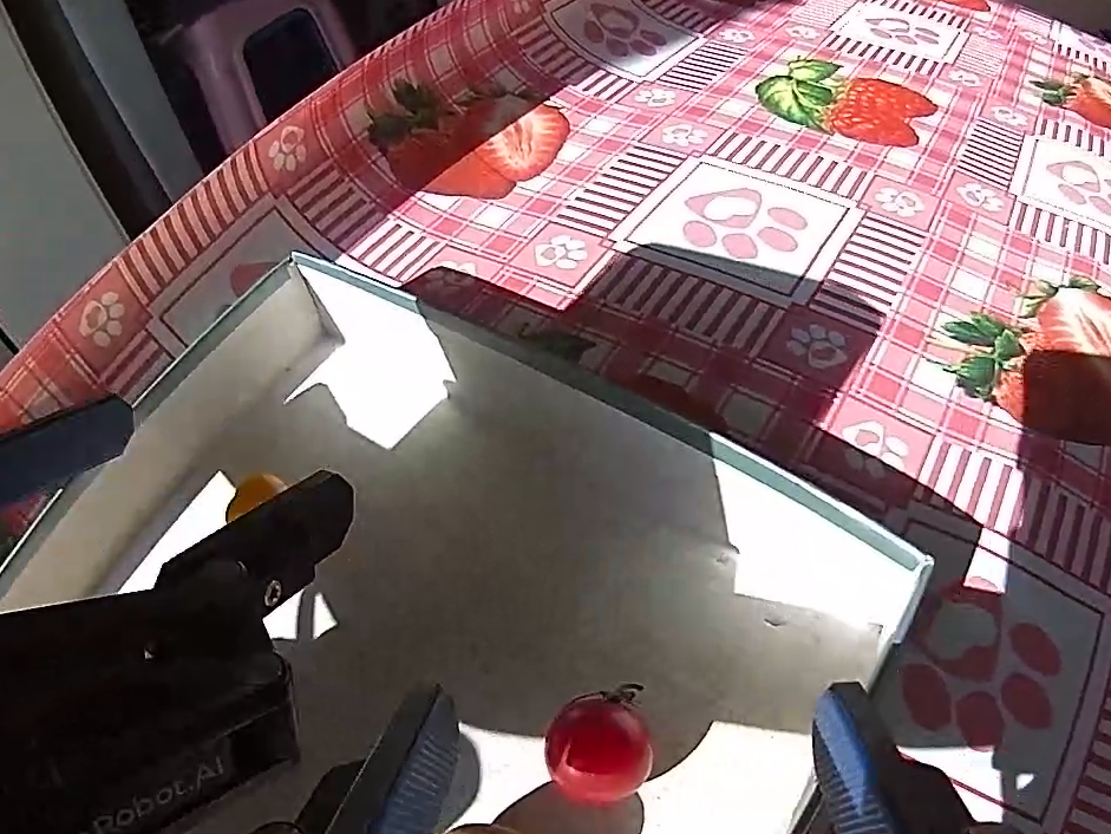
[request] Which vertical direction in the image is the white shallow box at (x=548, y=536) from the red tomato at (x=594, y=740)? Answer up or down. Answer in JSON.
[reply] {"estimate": "up"}
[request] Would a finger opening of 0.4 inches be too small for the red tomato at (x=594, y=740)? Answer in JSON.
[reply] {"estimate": true}
